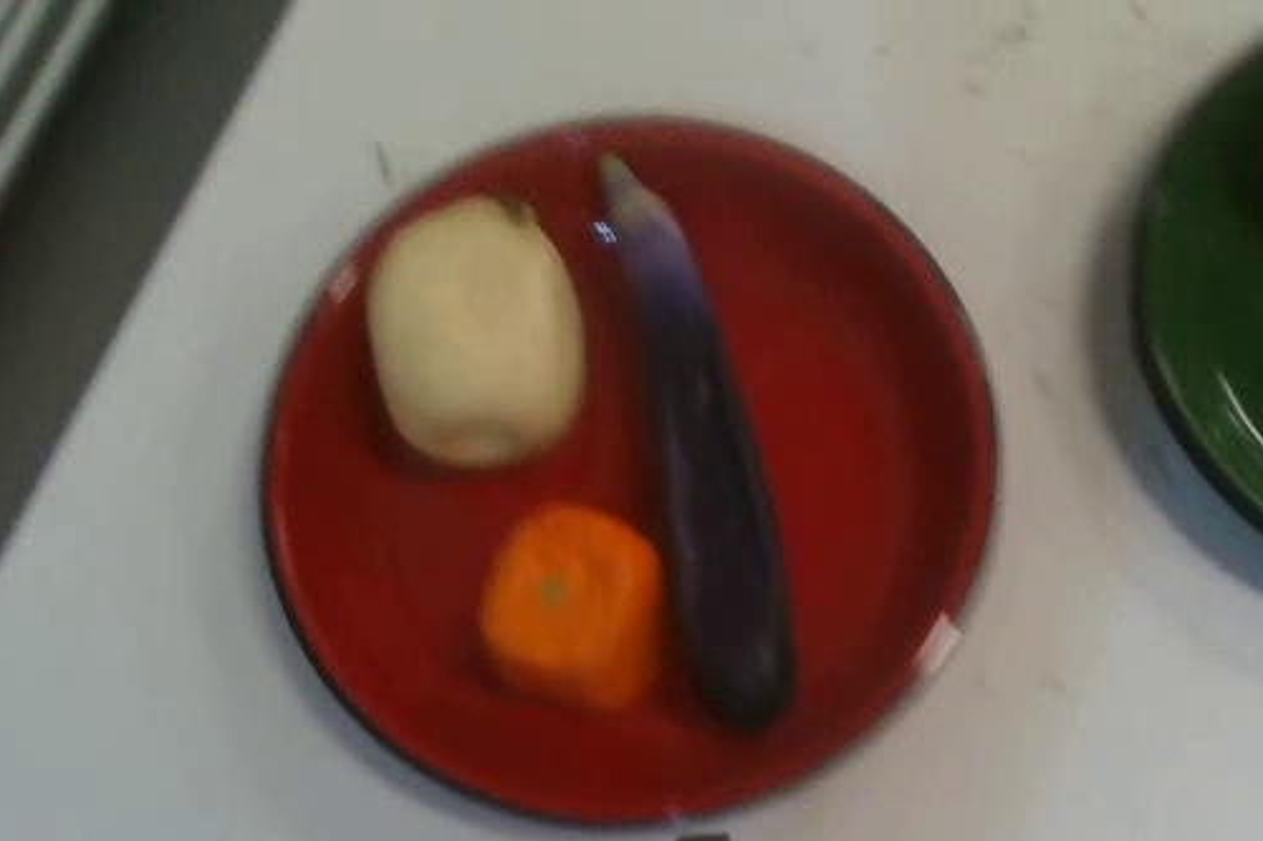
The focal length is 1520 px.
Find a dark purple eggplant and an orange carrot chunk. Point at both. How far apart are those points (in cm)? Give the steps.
Dark purple eggplant: pixel (700, 506), depth ~ 49.7 cm
Orange carrot chunk: pixel (574, 602), depth ~ 47.5 cm
Difference across the image ~ 4.9 cm
Depth difference = 49.7 - 47.5 = 2.2 cm
Straight-line distance = sqrt(difference across the image**2 + depth difference**2) = sqrt(4.9**2 + 2.2**2) = 5.4 cm
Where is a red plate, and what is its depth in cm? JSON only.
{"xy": [860, 380], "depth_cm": 53.7}
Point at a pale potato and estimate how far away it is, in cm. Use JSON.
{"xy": [476, 334], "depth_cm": 48.4}
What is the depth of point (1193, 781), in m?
0.50
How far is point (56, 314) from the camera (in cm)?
56.2
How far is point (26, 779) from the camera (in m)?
0.52
